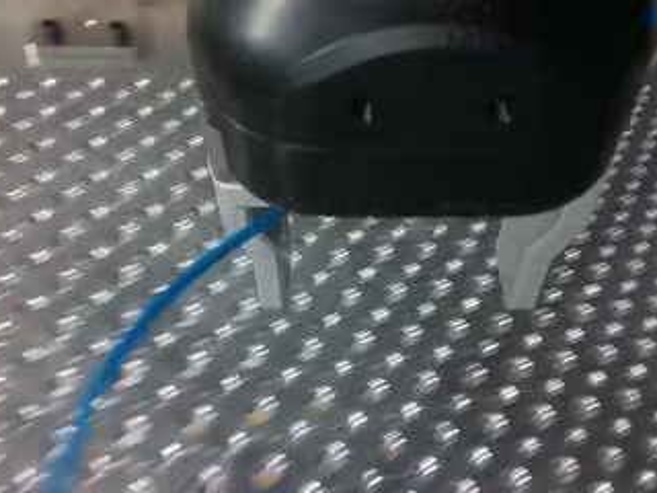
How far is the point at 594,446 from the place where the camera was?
221 millimetres

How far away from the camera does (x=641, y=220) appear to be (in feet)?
1.004

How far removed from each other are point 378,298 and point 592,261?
10.7cm

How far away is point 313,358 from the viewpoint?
8.78 inches

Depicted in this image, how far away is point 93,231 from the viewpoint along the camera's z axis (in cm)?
24.1

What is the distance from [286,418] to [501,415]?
7.8cm

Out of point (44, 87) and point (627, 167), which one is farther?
point (627, 167)

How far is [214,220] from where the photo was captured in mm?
255

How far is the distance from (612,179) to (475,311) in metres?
0.129

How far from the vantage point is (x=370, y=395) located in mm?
218

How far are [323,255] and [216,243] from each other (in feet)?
0.140

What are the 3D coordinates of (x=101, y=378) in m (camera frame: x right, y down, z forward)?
(-0.072, 0.042, 0.200)

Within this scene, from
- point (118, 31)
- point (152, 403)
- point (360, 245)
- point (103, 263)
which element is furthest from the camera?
point (118, 31)

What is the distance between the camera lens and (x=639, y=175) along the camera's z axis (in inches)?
13.00

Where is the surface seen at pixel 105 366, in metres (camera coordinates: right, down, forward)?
(-0.073, 0.039, 0.206)

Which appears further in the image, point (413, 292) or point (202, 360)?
point (413, 292)

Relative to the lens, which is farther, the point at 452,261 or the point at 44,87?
the point at 44,87

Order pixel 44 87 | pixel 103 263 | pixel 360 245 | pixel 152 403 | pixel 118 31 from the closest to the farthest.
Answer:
pixel 152 403
pixel 103 263
pixel 360 245
pixel 44 87
pixel 118 31

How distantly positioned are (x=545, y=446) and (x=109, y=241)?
176mm

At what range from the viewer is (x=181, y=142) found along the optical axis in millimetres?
281

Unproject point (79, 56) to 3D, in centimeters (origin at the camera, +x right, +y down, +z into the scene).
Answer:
(-11.7, -8.9, 30.2)

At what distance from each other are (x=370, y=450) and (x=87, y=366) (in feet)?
0.317

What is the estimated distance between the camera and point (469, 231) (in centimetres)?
27.9
